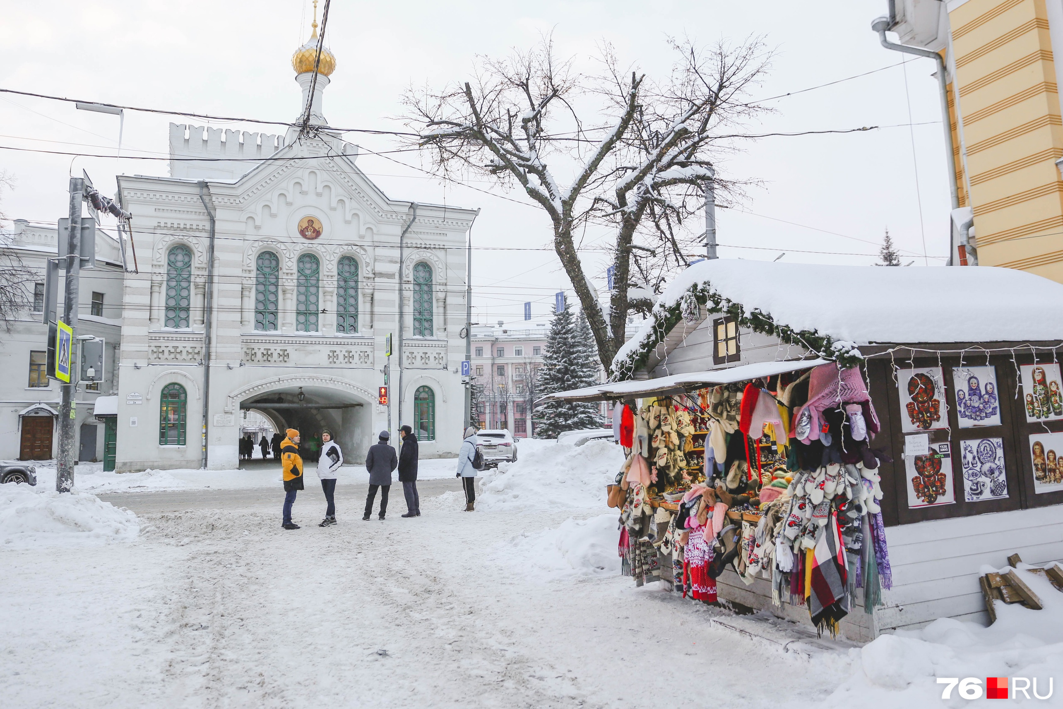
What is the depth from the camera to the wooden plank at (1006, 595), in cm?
565.6
